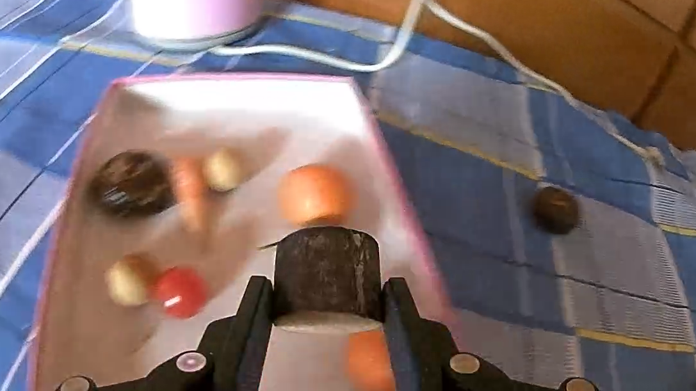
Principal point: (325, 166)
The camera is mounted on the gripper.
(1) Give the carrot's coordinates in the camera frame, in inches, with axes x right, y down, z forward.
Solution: (-2.9, 0.3, 8.6)
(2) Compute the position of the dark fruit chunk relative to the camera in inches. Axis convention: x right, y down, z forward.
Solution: (0.0, 1.0, 4.3)
